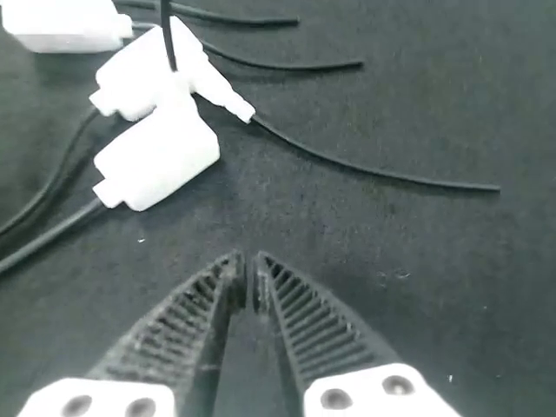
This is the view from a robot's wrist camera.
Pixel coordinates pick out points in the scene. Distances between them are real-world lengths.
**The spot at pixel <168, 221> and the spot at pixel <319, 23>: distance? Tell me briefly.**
Estimated: 6 in.

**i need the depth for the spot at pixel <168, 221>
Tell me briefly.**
Close to 7 in.

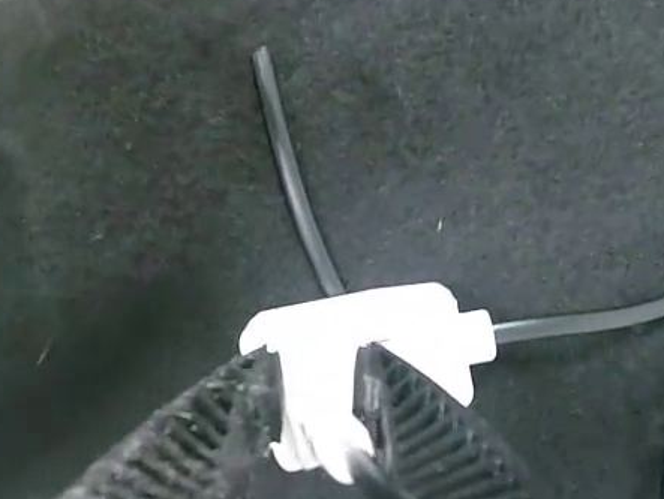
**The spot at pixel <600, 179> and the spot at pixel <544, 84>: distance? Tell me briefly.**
Estimated: 1 in.

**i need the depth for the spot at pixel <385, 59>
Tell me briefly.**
Close to 7 in.

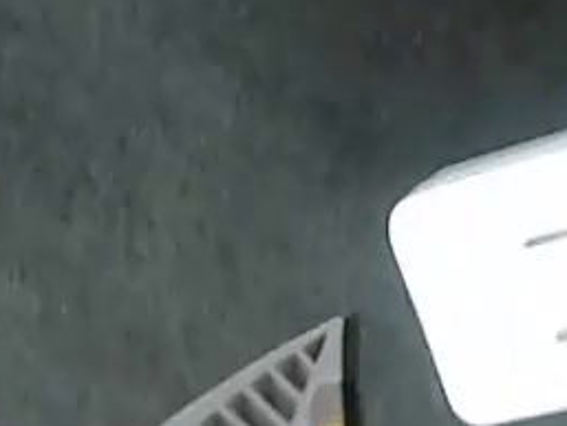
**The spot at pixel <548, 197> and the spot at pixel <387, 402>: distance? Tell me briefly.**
Estimated: 2 in.

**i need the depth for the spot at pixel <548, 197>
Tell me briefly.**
Close to 5 in.

